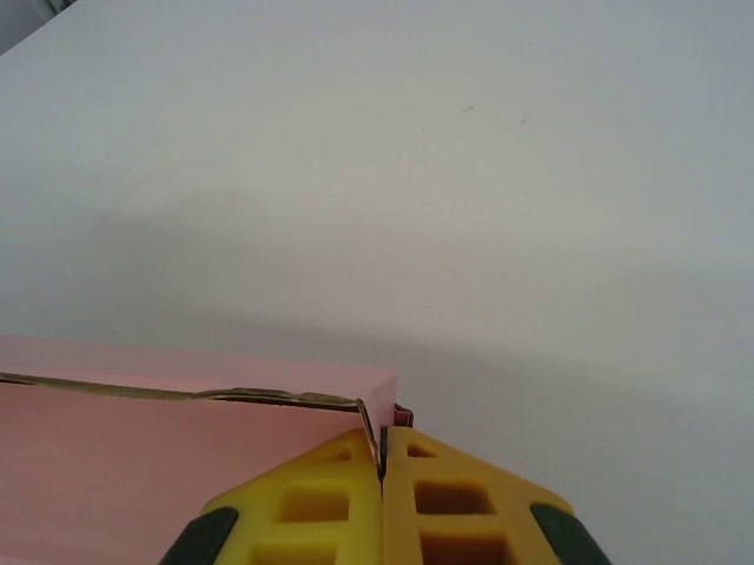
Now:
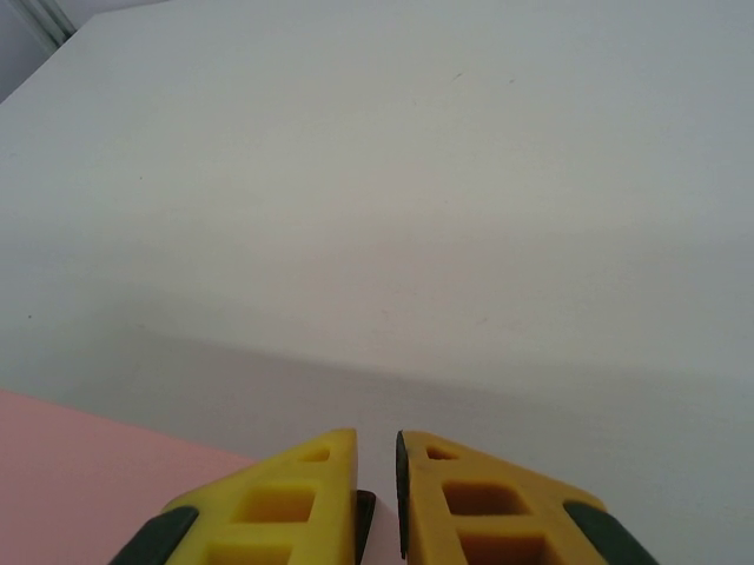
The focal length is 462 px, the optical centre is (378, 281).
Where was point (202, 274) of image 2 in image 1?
[209, 297]
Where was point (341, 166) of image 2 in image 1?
[361, 201]
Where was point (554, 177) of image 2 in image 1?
[575, 243]
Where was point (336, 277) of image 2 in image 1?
[348, 319]
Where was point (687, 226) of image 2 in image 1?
[703, 313]
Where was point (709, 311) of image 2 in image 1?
[721, 405]
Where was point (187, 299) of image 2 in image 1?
[192, 322]
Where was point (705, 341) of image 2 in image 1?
[714, 436]
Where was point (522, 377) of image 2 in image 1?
[530, 450]
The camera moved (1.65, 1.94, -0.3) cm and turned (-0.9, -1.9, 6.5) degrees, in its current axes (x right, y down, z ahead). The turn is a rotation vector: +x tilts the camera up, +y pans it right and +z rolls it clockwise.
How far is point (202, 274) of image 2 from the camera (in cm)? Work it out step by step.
In image 1: (209, 297)
Lens distortion: small
With the camera's turn undone = (209, 297) rotated by (0.9, 1.9, -6.5) degrees = (229, 308)
Parallax in y = 308 − 274 = 34 px
Pixels from centre = 308 − 281 = 27 px
Depth = (focal length × move down − pixels from centre × move ahead) ÷ parallax = (462 × 1.94 − 27 × (-0.3)) ÷ 34 = (896.28 − (-8.1)) ÷ 34 = 904.38 ÷ 34 = 26.6 cm
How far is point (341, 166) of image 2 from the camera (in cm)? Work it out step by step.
In image 1: (361, 201)
Lens distortion: small
With the camera's turn undone = (361, 201) rotated by (0.9, 1.9, -6.5) degrees = (367, 195)
Parallax in y = 195 − 166 = 29 px
Pixels from centre = 195 − 281 = -86 px
Depth = (focal length × move down − pixels from centre × move ahead) ÷ parallax = (462 × 1.94 − (-86) × (-0.3)) ÷ 29 = (896.28 − 25.8) ÷ 29 = 870.48 ÷ 29 = 30.0 cm
